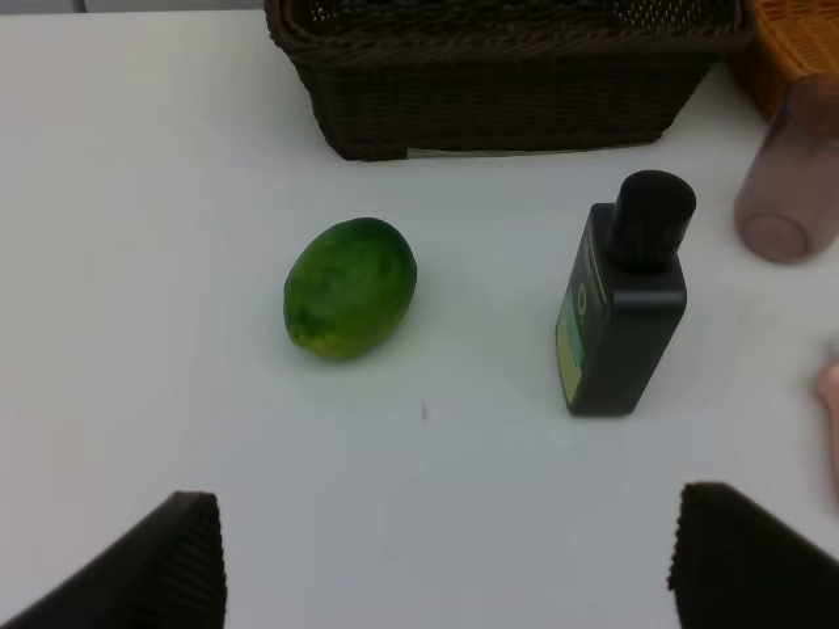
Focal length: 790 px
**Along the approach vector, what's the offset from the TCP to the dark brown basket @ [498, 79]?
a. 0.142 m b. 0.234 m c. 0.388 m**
c

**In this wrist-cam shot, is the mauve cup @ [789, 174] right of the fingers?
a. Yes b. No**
a

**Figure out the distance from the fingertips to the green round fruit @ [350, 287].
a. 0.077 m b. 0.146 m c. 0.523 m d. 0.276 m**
d

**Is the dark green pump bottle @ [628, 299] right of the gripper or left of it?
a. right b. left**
a

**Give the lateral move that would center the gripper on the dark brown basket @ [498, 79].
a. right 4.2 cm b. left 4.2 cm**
a

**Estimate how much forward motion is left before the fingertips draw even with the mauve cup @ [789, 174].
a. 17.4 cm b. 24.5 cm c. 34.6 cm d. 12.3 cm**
c

